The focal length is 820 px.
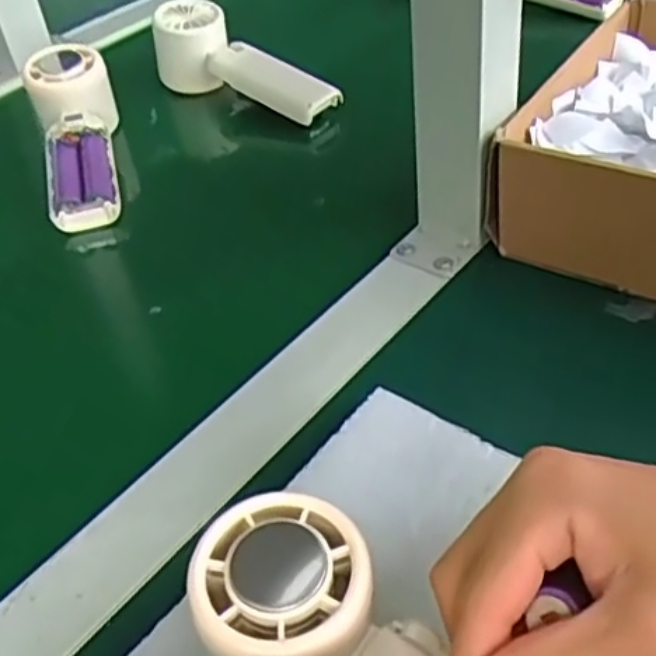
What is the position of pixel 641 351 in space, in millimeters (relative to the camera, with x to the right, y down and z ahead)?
(150, 11, 390)

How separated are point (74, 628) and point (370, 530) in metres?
0.118

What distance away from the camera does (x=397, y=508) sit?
1.083ft

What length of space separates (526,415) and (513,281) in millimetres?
108

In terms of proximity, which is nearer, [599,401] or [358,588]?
[358,588]

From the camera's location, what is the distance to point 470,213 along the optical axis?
0.452 metres

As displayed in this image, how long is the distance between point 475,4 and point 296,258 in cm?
33.2

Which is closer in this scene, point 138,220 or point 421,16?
point 421,16

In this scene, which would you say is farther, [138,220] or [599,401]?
[138,220]

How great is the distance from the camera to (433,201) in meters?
0.460

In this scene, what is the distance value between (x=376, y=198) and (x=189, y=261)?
18.5 centimetres

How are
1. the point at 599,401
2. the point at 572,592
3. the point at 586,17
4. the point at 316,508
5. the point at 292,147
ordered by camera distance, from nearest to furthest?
the point at 572,592 < the point at 316,508 < the point at 599,401 < the point at 292,147 < the point at 586,17

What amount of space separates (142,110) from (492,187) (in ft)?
1.179

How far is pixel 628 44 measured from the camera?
50.4cm

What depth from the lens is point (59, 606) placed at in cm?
32.4

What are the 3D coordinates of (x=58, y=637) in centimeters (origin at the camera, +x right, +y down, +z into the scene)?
(-10.1, 11.6, 31.6)

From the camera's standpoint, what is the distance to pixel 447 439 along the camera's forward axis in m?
0.350

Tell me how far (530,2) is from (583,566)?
592 millimetres

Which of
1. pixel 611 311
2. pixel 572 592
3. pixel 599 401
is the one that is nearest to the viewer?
pixel 572 592

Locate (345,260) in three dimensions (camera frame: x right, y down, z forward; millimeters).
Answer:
(14, -54, 658)

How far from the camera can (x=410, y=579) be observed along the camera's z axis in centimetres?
30.9

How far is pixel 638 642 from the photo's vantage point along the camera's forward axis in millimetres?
210

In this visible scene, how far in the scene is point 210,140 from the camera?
2.239 feet
